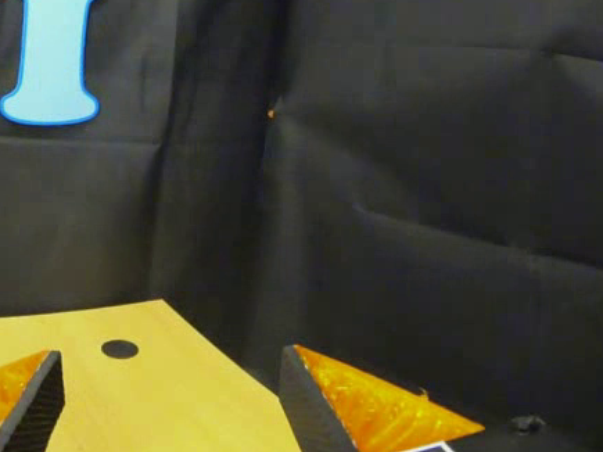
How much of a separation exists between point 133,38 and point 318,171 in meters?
0.487

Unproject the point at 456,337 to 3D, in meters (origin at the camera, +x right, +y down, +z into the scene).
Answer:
(0.309, 0.237, 0.820)

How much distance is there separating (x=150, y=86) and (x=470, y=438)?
0.776 metres

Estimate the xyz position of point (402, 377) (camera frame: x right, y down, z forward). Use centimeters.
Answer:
(22.7, 34.8, 88.6)

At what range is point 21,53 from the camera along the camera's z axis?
0.562 metres

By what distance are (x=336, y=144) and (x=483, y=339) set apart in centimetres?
53.2

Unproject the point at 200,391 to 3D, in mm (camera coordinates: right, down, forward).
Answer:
(-114, 240, 538)

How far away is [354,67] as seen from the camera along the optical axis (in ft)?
2.959

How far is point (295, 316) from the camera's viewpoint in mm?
1044

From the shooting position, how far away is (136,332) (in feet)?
2.152

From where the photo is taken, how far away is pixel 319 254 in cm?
99.0

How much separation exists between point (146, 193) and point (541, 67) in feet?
2.508

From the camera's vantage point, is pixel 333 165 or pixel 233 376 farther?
pixel 333 165

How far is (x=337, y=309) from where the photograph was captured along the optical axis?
3.198 feet

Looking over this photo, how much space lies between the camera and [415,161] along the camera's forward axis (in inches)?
33.68

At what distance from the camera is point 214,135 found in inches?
33.56

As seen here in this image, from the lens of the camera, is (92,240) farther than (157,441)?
Yes

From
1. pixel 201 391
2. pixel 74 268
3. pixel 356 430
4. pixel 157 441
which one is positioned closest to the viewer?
pixel 356 430

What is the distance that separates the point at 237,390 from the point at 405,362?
44.5cm

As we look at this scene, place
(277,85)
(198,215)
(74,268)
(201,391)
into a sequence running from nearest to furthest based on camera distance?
1. (201,391)
2. (74,268)
3. (198,215)
4. (277,85)

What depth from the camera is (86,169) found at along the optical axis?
2.242 ft

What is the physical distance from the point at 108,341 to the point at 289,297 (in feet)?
1.653

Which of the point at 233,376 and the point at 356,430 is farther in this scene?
the point at 233,376
